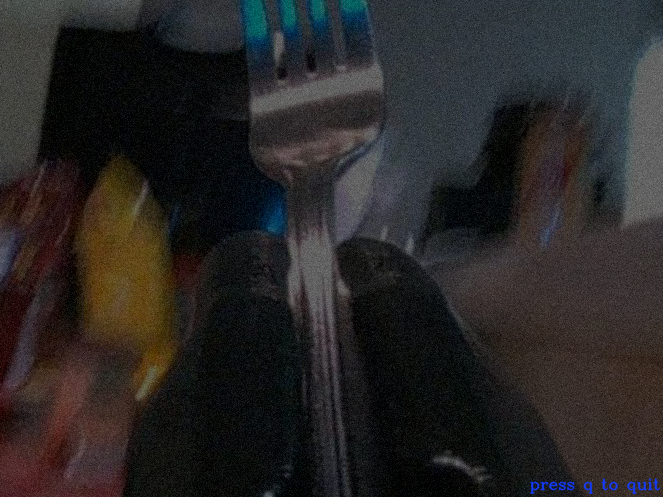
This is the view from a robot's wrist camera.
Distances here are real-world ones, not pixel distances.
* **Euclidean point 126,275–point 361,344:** 48.9 centimeters
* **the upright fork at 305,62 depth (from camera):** 12.3 centimeters
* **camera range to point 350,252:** 9.5 centimeters
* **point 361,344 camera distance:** 7.5 centimeters
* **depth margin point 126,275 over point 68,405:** 12.7 centimeters
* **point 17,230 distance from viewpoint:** 53.4 centimeters
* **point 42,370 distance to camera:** 54.6 centimeters
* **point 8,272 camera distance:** 52.3 centimeters
